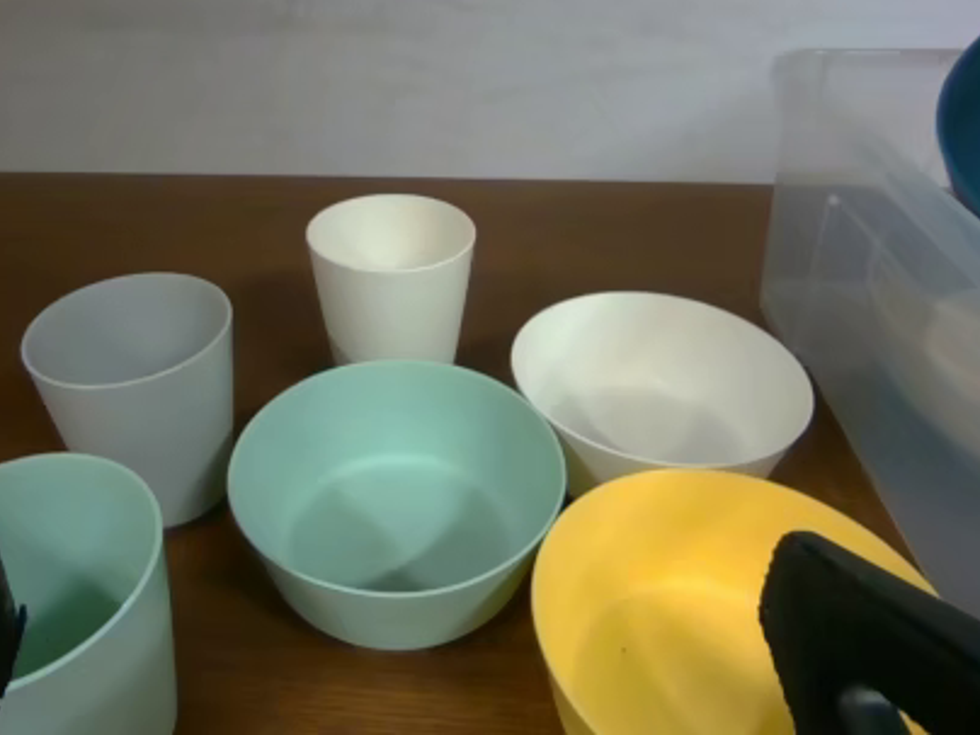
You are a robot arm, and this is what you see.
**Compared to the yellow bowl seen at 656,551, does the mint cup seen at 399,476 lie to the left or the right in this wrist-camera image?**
Left

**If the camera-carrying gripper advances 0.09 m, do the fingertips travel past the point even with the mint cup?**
No

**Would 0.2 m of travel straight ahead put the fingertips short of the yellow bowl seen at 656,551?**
No

